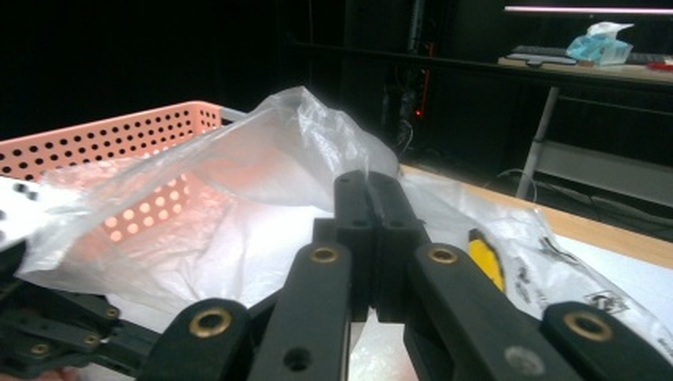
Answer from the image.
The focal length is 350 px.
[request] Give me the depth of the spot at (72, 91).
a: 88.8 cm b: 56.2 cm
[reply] a
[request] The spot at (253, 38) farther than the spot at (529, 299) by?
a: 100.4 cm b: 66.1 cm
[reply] a
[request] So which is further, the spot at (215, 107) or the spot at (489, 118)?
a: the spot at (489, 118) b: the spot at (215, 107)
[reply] a
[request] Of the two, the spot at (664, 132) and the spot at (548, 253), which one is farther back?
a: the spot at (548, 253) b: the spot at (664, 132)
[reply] b
